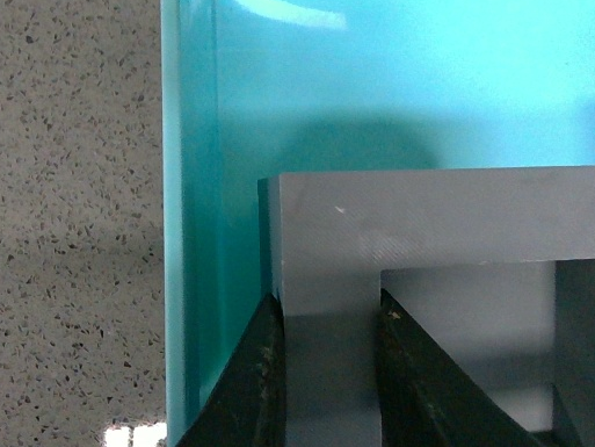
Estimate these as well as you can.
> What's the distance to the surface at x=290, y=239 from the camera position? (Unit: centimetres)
9 centimetres.
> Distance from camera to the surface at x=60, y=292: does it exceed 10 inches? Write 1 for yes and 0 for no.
0
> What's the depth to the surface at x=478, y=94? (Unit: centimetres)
22 centimetres.
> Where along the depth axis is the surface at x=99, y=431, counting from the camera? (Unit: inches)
7 inches.
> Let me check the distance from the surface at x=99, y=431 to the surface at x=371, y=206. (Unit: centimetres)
16 centimetres.
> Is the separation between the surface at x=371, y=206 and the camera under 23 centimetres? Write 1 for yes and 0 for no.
1
